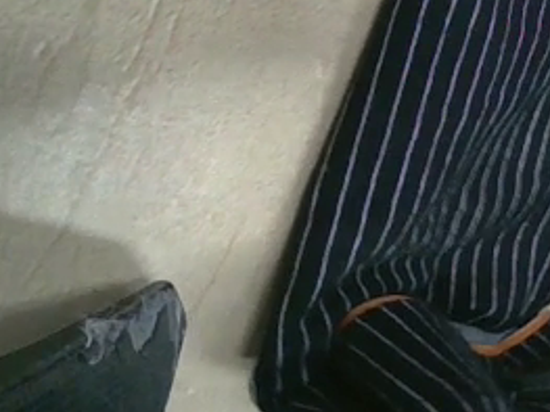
Q: Say the depth of pixel (231, 373). Roughly is fine. Don't use digits.
A: eighteen centimetres
Q: From pixel (222, 101), how far is pixel (231, 373)? Roughly is fine. Don't use digits.
A: six centimetres
Q: Estimate the distance between the camera and pixel (228, 101). Roughly is fine. Don't use digits.
A: sixteen centimetres
Q: From this vantage point, how far off is pixel (216, 53)? Roughly is fine. Don't use digits.
A: fifteen centimetres
Q: Does pixel (28, 272) or pixel (536, 51) sit farther from the camera?
A: pixel (536, 51)
Q: how far away is pixel (222, 101) from the camera in this shot
Roughly is fine. Don't use digits.
A: sixteen centimetres
Q: If I drew a straight line from pixel (216, 53) to pixel (228, 101), how long would it be? Roughly is fine. Don't use digits.
A: one centimetre
